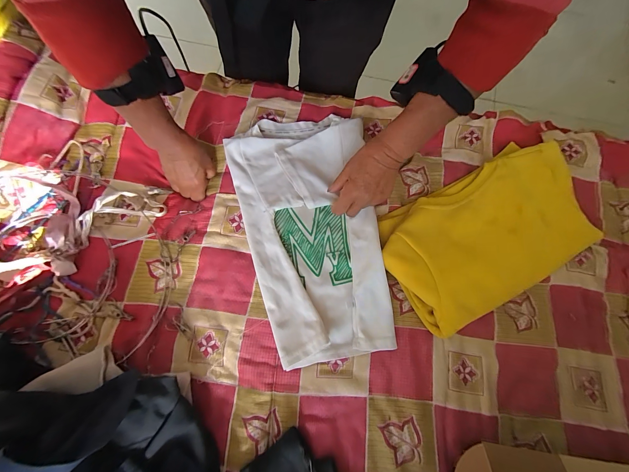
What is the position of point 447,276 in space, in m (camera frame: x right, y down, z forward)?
(0.203, 0.061, 0.422)

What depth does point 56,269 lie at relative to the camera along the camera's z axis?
0.422m

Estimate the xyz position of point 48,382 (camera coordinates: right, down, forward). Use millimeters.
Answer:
(-351, 194, 366)

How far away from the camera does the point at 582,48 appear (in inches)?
55.42

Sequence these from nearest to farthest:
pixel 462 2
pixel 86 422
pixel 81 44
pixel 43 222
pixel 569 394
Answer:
1. pixel 81 44
2. pixel 86 422
3. pixel 569 394
4. pixel 43 222
5. pixel 462 2

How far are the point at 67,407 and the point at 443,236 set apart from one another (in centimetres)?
56.9

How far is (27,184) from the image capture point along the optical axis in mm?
490

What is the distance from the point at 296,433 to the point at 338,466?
0.074m

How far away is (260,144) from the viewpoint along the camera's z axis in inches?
19.84

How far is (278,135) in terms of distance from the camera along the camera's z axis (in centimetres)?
51.8

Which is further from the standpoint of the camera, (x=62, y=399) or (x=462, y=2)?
(x=462, y=2)

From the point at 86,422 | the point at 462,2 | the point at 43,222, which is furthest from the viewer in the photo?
the point at 462,2

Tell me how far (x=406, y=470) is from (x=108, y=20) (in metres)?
0.660

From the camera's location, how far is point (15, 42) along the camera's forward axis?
1.591ft

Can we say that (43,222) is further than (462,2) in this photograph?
No

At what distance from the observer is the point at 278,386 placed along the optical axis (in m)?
0.422

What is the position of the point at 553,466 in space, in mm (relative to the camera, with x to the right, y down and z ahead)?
(318, 307, 369)

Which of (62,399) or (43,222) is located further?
(43,222)

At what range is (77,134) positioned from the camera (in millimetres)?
515

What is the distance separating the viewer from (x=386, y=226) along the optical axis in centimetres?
47.7

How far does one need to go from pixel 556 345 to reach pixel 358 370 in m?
0.321

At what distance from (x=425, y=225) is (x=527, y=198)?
0.169 meters

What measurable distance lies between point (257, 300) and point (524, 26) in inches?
18.81
